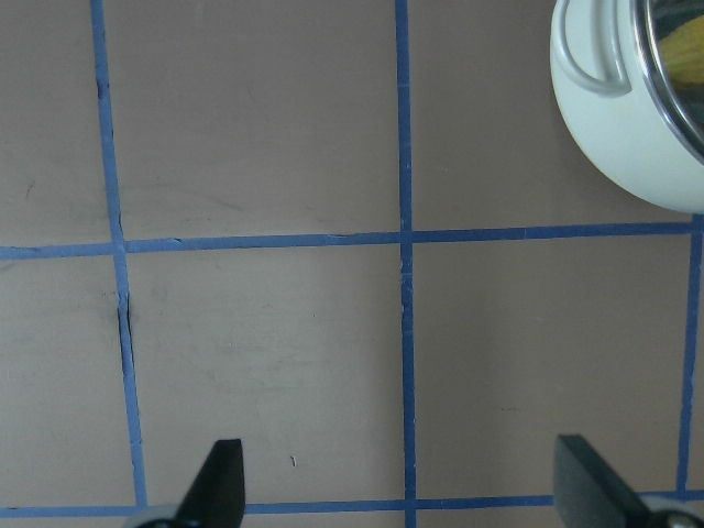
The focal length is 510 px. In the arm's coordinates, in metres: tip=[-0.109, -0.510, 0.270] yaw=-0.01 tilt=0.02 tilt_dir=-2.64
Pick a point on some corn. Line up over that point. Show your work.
Corn: pixel (683, 46)
Spot straight below the gripper: (376, 296)
Error right in the image ≈ 0.191 m
Error up in the image ≈ 0.174 m
Image right, in the arm's axes = (cos(yaw), sin(yaw)) = (cos(-0.01), sin(-0.01)) = (1.000, -0.010)
Image up, in the arm's axes = (-sin(yaw), cos(yaw)) = (0.010, 1.000)
Move = error right × image right + error up × image up = 0.191 × (1.000, -0.010) + 0.174 × (0.010, 1.000) = (0.193, 0.172) m
New position = tip + move = (-0.109, -0.510) + (0.193, 0.172) = (0.084, -0.338) m
Distance to move = √(0.193² + 0.172²) = 0.259 m
Lined up already (within 0.02 m)? 0.259 ≥ 0.02, so no
